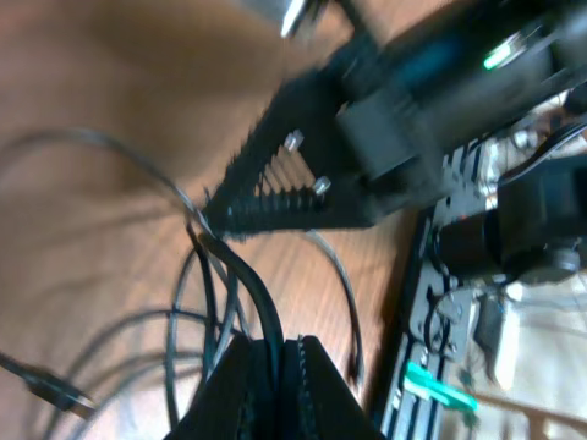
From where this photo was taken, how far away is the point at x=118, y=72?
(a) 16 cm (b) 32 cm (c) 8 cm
(b)
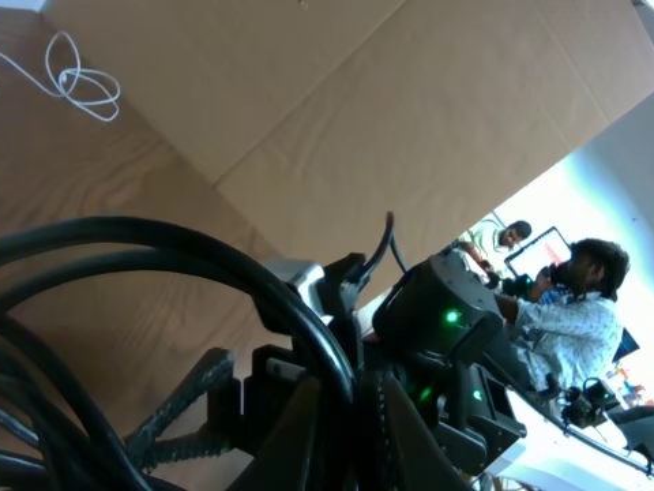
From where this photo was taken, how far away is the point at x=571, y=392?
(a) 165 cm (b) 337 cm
(a)
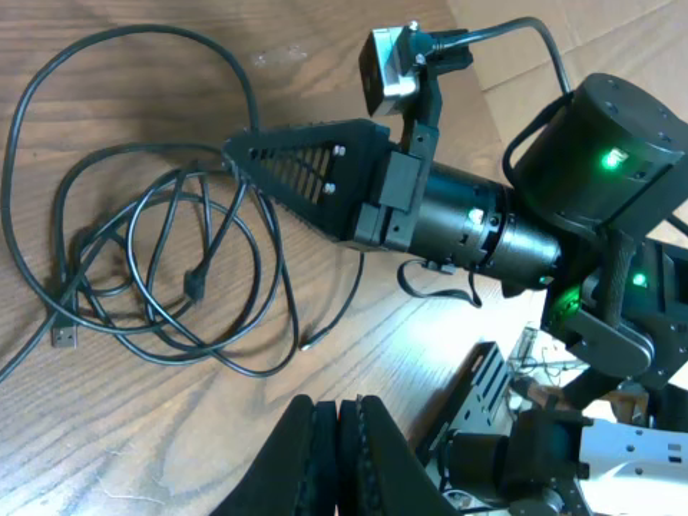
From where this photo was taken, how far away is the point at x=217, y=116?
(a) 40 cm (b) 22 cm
(a)
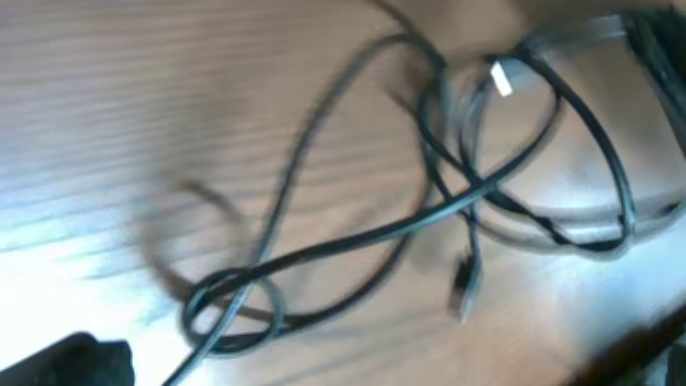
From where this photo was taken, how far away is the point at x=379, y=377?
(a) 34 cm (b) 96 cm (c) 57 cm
(a)
